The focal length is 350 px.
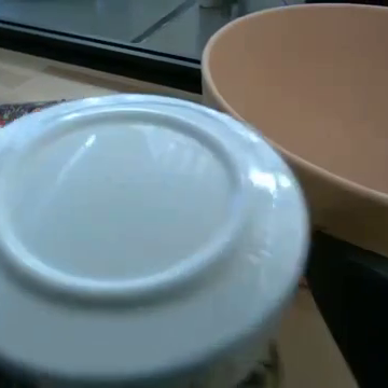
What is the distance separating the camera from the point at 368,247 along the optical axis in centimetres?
9.9

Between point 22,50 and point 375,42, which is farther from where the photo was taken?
point 22,50

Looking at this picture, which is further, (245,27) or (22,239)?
(245,27)

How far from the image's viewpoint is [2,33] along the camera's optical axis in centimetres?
28.5

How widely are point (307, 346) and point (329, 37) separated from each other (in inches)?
5.81

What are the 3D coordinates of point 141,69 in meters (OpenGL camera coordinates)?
(-0.040, 0.095, -0.264)

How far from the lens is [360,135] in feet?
0.641

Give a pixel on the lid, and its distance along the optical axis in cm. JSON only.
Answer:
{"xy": [115, 220], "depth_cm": 3.8}

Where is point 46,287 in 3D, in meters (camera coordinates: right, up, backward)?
(-0.014, -0.009, -0.032)

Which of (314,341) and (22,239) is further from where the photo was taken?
(314,341)

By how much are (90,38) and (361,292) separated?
0.875 ft

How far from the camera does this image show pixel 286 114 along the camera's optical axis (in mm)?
194

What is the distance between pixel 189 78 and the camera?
0.255 metres

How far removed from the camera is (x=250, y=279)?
0.123 feet

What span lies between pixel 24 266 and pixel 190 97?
0.236 metres

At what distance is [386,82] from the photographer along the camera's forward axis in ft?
0.612

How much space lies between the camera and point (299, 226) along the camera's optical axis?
0.140ft

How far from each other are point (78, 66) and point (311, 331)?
0.255 metres
